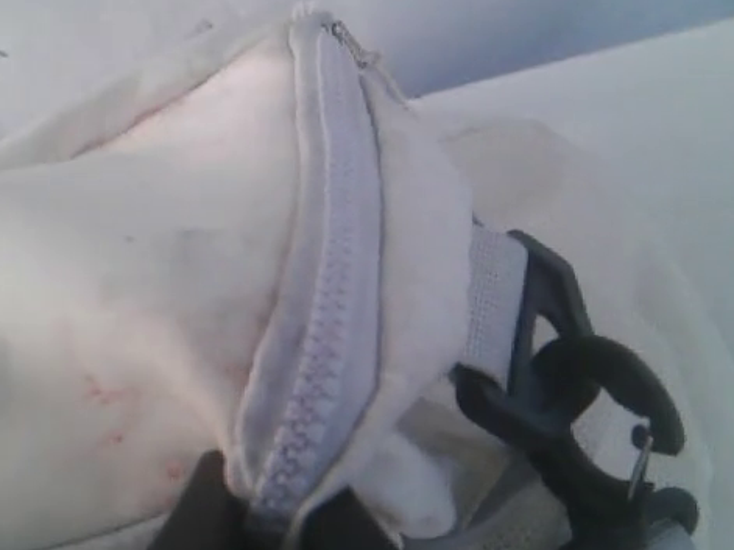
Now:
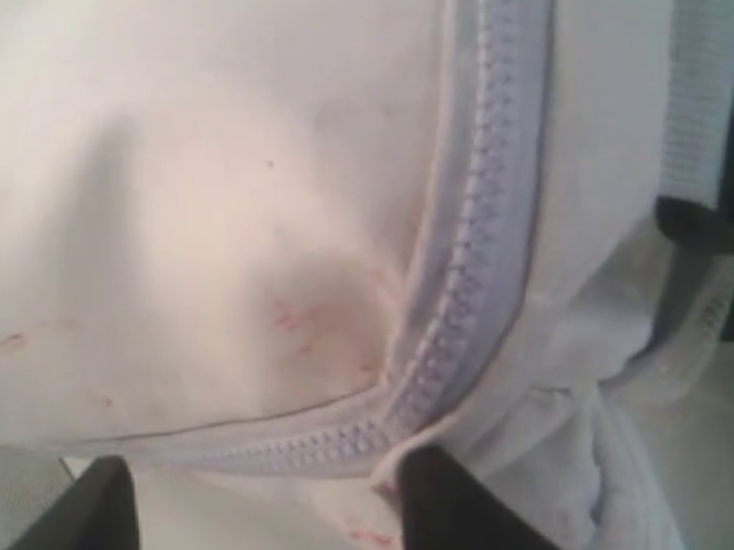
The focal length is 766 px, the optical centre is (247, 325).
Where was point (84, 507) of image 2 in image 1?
on the gripper
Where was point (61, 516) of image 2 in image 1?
on the gripper
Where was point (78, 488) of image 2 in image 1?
on the gripper
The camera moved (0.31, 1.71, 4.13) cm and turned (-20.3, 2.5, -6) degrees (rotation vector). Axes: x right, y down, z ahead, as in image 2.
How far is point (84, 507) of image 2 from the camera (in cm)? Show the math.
In image 1: it moves with the camera, so can't triangulate
Depth by eye ≈ 10.0 cm
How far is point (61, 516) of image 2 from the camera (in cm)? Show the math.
In image 1: it moves with the camera, so can't triangulate
Depth by eye ≈ 9.8 cm
